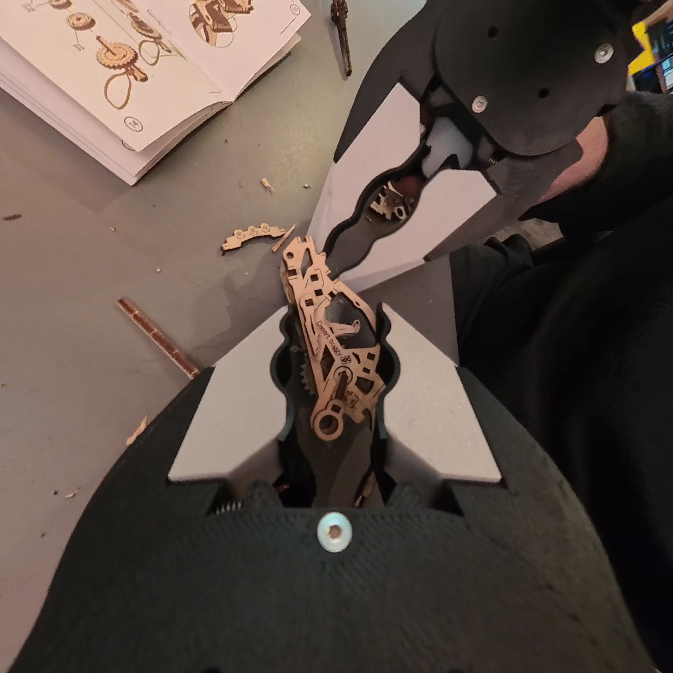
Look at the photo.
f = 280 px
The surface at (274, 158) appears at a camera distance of 18.3 cm.
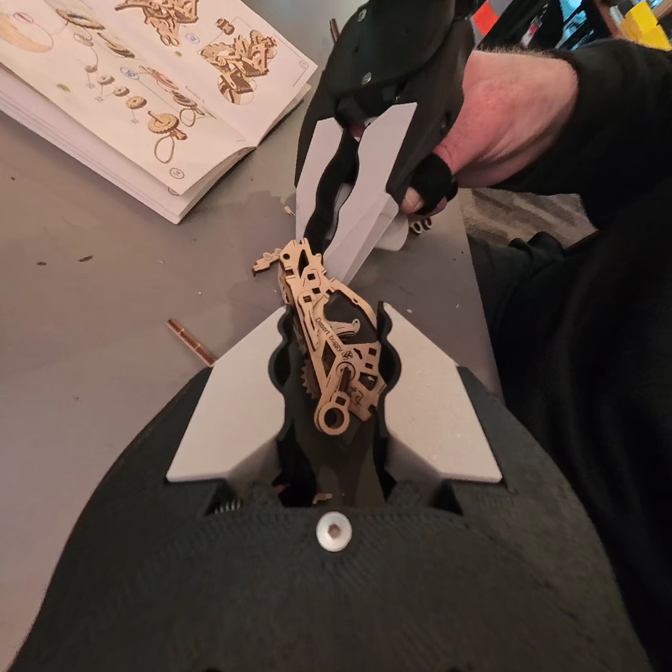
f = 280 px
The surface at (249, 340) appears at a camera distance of 10.5 cm.
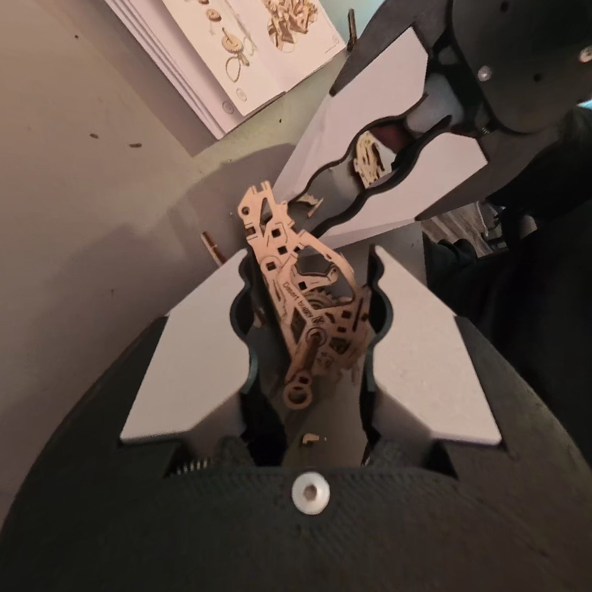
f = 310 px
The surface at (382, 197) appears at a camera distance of 14.0 cm.
